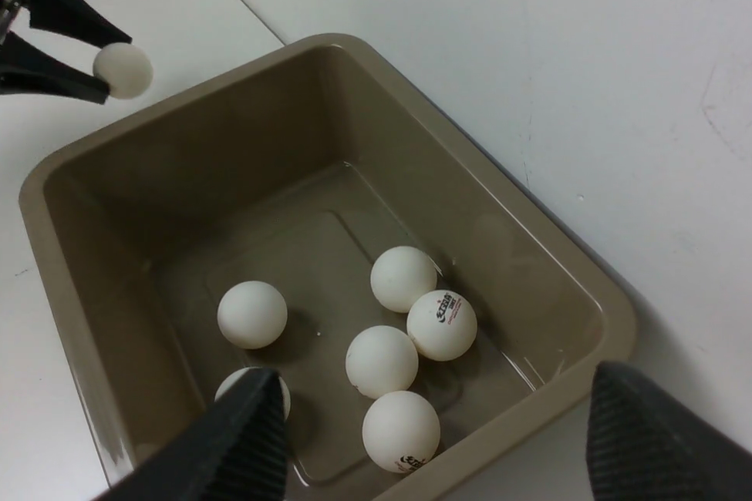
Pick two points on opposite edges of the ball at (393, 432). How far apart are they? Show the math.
True size ≈ 3.8 cm
Edges: (362, 432), (440, 432)
Apparent size = 440 - 362 = 78 px
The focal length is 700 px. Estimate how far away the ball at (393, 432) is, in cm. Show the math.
Depth = focal length × true size / apparent size = 700 × 3.8 / 78 = 34.1 cm
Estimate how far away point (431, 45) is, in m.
0.381
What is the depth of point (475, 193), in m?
0.364
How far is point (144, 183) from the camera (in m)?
0.443
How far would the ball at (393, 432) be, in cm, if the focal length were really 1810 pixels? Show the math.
Depth = focal length × true size / apparent size = 1810 × 3.8 / 78 = 88.2 cm
